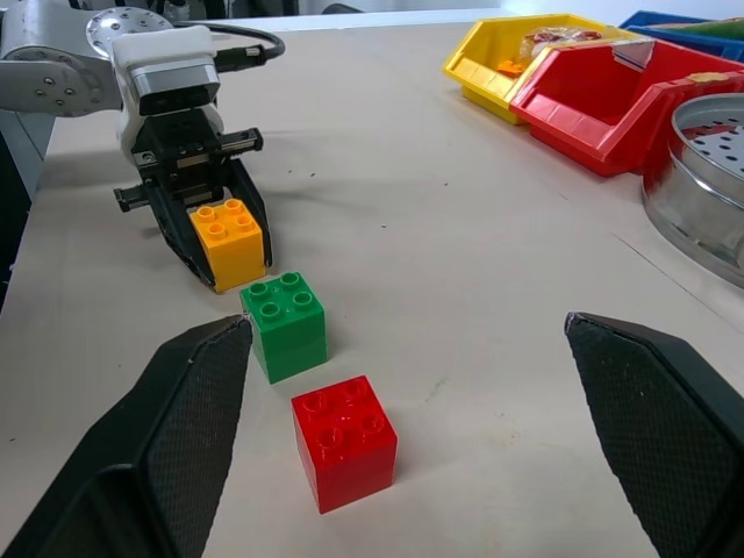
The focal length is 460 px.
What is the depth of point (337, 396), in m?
0.17
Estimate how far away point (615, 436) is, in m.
0.08
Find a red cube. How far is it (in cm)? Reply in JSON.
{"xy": [344, 440], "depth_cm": 16.1}
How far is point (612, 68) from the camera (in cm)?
47.8
